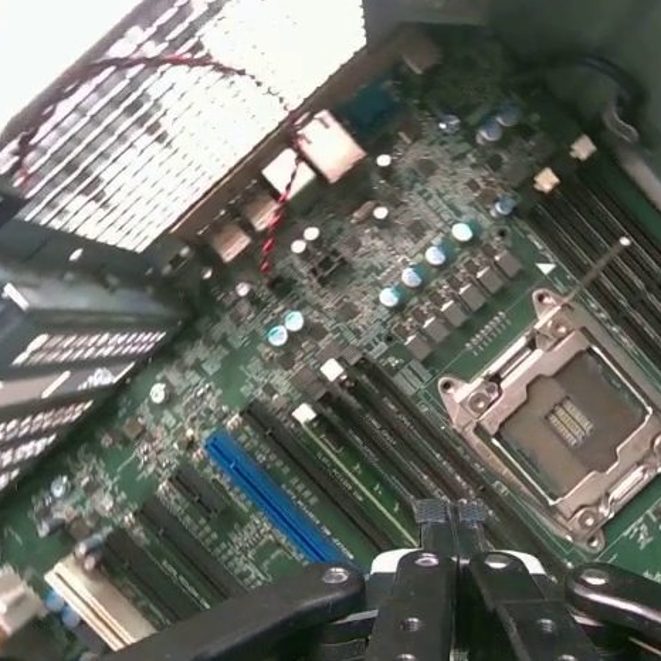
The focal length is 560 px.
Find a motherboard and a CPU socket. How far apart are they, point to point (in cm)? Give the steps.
Motherboard: pixel (477, 321), depth: about 24.3 cm
CPU socket: pixel (565, 417), depth: about 24.2 cm
Gap in the image plane: about 5.7 cm
Depth gap = 24.3 - 24.2 = 0.1 cm
Total distance = sqrt(gap in the image plane^2 + depth gap^2) = sqrt(5.7^2 + 0.1^2) = 5.7 cm
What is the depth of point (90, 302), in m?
0.164
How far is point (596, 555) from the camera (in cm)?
24.6
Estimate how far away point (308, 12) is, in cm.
16.1
